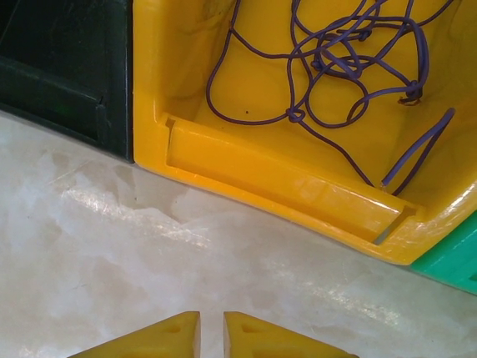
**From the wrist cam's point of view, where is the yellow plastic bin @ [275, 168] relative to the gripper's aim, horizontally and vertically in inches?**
0.9 inches to the right, 1.2 inches up

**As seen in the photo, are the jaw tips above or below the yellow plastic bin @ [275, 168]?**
below

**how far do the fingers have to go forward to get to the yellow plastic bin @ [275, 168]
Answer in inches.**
1.9 inches

